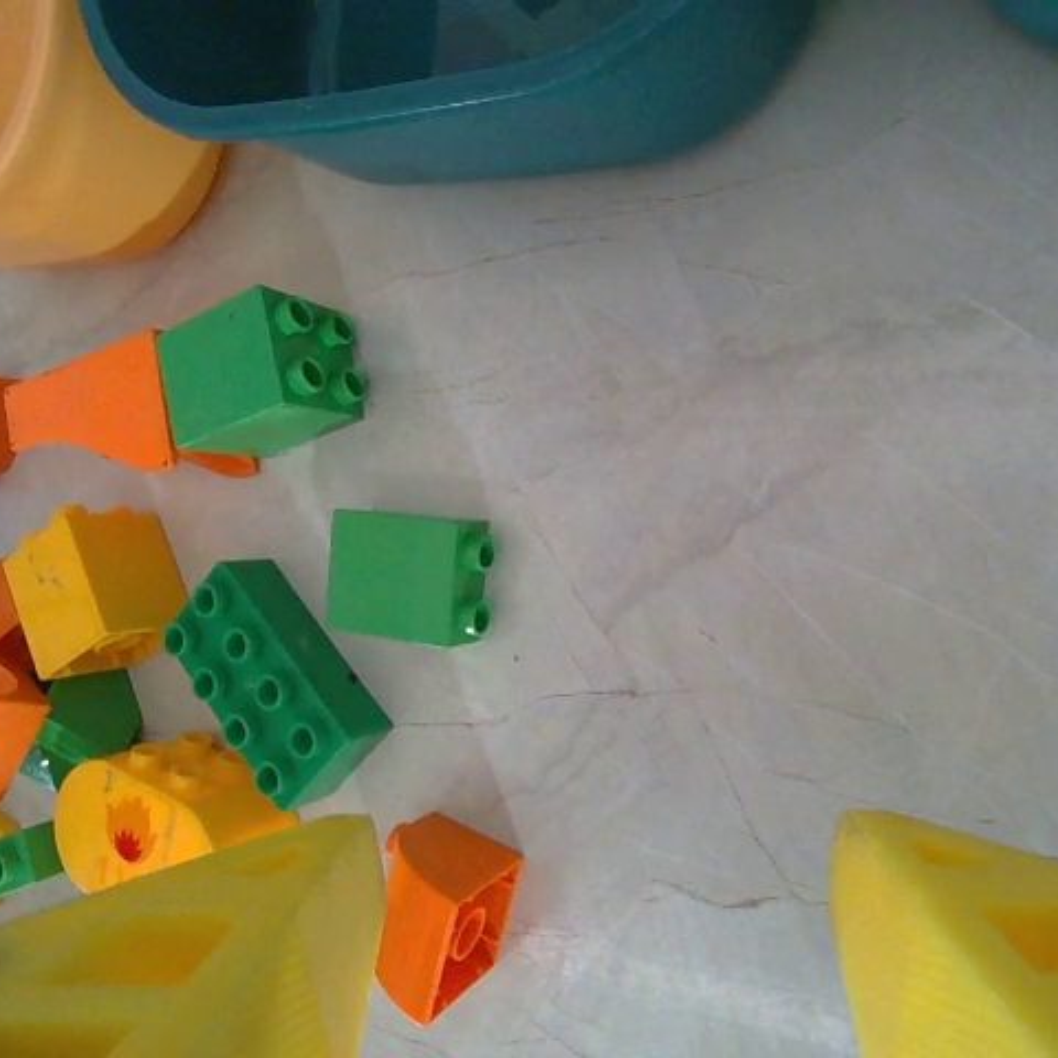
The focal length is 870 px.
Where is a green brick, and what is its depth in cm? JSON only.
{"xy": [263, 375], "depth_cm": 21.2}
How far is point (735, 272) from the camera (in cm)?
19.7
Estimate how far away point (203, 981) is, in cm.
6.0
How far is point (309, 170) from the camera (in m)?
0.247
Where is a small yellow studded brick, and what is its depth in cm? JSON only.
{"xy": [155, 805], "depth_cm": 22.8}
